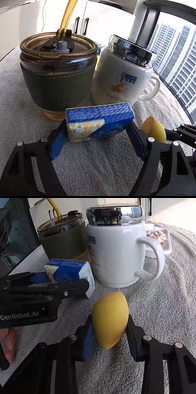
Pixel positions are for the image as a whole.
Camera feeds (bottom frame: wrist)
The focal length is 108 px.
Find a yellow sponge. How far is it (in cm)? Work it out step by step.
Position in the image: (110, 319)
Edge pixels: (92, 322), (128, 318)
Apparent size = sqrt((128 - 92)^2 + (322 - 318)^2) = 36 px
True size: about 3.4 cm
Distance = focal length * true size / apparent size = 108 * 3.4 / 36 = 10.2 cm
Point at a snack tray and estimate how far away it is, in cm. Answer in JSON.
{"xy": [165, 239], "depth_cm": 22.4}
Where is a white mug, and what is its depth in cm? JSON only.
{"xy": [117, 251], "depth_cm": 12.2}
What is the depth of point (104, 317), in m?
0.09
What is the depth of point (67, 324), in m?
0.14
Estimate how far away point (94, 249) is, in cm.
13.1
